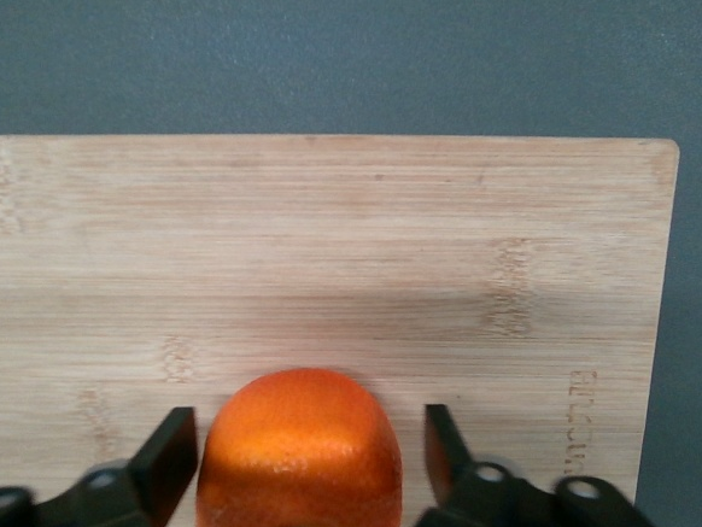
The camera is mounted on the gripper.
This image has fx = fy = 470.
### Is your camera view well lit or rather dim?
Rather dim

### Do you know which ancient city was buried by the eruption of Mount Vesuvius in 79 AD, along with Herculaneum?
Pompeii

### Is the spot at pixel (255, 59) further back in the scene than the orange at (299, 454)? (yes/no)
yes

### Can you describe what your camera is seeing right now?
An orange fruit sits between two black gripper fingers on a light wooden board, which rests on a dark blue-grey surface.

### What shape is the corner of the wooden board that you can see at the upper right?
It is slightly rounded.

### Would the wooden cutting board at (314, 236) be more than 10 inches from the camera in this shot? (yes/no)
no

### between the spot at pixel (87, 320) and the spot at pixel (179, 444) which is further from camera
spot at pixel (87, 320)

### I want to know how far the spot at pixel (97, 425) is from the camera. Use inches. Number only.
7.1

